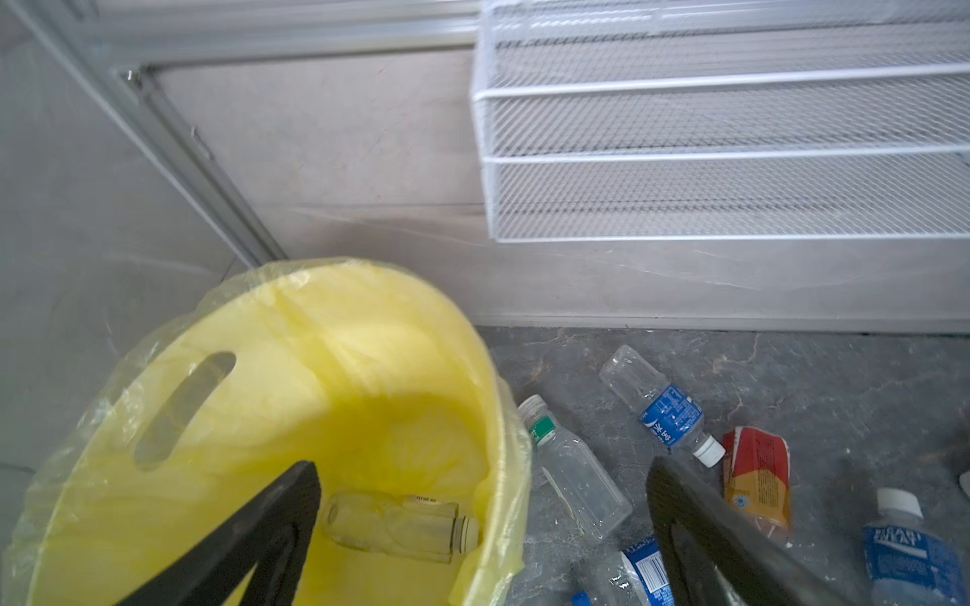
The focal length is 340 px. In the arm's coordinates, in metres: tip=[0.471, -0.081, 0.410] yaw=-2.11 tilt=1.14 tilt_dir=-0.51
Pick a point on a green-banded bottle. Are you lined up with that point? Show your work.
Green-banded bottle: at (572, 467)
Spot straight below the gripper: (496, 526)
Gap right in the picture ≈ 0.082 m
Gap up in the picture ≈ 0.075 m
Picture right, in the arm's axes = (cos(yaw), sin(yaw)) = (cos(-2.11), sin(-2.11)) = (-0.513, -0.858)
Picture up, in the arm's axes = (-sin(yaw), cos(yaw)) = (0.858, -0.513)
Move = gap right × picture right + gap up × picture up = 0.082 × (-0.513, -0.858) + 0.075 × (0.858, -0.513) = (0.022, -0.109) m
Target = tip + move = (0.471, -0.081) + (0.022, -0.109) = (0.493, -0.190) m
Distance to move = √(0.022² + (-0.109)²) = 0.111 m
Lined up (within 0.02 m)? 0.111 ≥ 0.02, so no
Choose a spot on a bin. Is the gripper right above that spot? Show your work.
Bin: at (221, 420)
Spot straight below the gripper: (496, 526)
Gap right in the picture ≈ -0.235 m
Gap up in the picture ≈ 0.082 m
Picture right, in the arm's axes = (cos(yaw), sin(yaw)) = (cos(-2.11), sin(-2.11)) = (-0.513, -0.858)
Picture up, in the arm's axes = (-sin(yaw), cos(yaw)) = (0.858, -0.513)
Move = gap right × picture right + gap up × picture up = -0.235 × (-0.513, -0.858) + 0.082 × (0.858, -0.513) = (0.191, 0.160) m
Target = tip + move = (0.471, -0.081) + (0.191, 0.160) = (0.662, 0.079) m
Distance to move = √(0.191² + 0.160²) = 0.249 m
Lined up (within 0.02 m)? 0.249 ≥ 0.02, so no
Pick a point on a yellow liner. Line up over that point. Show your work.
Yellow liner: at (336, 325)
Spot straight below the gripper: (496, 526)
Gap right in the picture ≈ -0.149 m
Gap up in the picture ≈ 0.158 m
Picture right, in the arm's axes = (cos(yaw), sin(yaw)) = (cos(-2.11), sin(-2.11)) = (-0.513, -0.858)
Picture up, in the arm's axes = (-sin(yaw), cos(yaw)) = (0.858, -0.513)
Move = gap right × picture right + gap up × picture up = -0.149 × (-0.513, -0.858) + 0.158 × (0.858, -0.513) = (0.212, 0.047) m
Target = tip + move = (0.471, -0.081) + (0.212, 0.047) = (0.683, -0.034) m
Distance to move = √(0.212² + 0.047²) = 0.217 m
Lined up to begin with (within 0.02 m)? 0.217 ≥ 0.02, so no
